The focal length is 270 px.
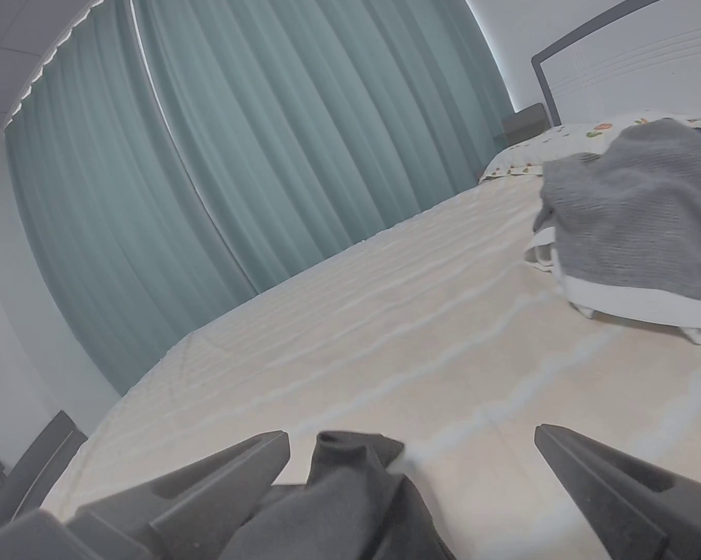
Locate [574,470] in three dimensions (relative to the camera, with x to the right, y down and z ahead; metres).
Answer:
(0.062, 0.055, 0.048)

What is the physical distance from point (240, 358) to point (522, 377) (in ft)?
1.613

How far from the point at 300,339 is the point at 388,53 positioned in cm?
144.3

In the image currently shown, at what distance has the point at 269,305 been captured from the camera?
32.31 inches

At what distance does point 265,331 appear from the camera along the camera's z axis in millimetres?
576

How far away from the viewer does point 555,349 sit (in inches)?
5.84

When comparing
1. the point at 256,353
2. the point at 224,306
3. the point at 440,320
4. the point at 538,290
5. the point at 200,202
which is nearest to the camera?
the point at 538,290

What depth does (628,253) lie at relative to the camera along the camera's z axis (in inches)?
4.86

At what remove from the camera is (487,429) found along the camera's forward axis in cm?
13.0

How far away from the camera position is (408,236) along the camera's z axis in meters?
0.737

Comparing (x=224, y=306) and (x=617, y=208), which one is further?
(x=224, y=306)

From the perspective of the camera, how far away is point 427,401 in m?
0.179

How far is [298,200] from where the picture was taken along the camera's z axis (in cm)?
136.8

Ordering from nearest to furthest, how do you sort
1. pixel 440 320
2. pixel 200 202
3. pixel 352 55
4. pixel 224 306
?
pixel 440 320, pixel 352 55, pixel 200 202, pixel 224 306

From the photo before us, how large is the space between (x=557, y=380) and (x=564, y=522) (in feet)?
0.287

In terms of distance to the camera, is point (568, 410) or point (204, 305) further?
point (204, 305)

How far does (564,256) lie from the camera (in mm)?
180

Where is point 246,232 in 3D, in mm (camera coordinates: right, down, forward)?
(-559, -252, 1424)

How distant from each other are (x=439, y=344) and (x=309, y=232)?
1.258 m

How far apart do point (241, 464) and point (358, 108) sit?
4.818 feet

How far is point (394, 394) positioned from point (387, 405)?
0.011 m

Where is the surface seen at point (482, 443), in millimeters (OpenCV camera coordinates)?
(73, 95, 124)

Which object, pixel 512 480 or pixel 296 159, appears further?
pixel 296 159
